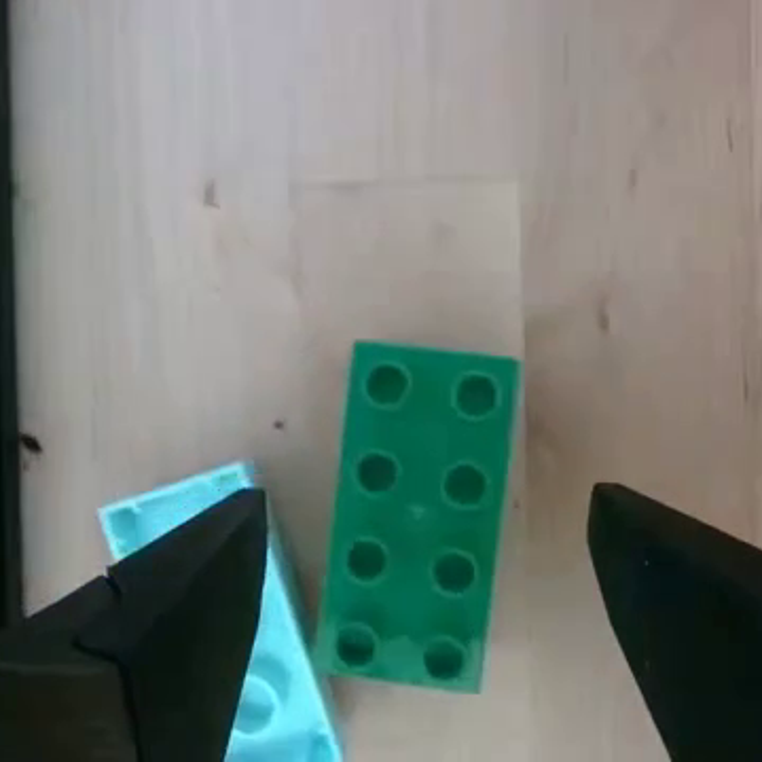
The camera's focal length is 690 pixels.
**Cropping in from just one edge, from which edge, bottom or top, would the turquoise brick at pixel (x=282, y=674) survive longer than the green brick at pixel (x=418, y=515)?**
Top.

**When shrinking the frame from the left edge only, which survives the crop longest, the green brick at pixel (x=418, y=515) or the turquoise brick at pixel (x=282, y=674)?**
The green brick.

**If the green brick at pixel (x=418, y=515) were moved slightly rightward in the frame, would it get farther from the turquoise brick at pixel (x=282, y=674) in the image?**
Yes.

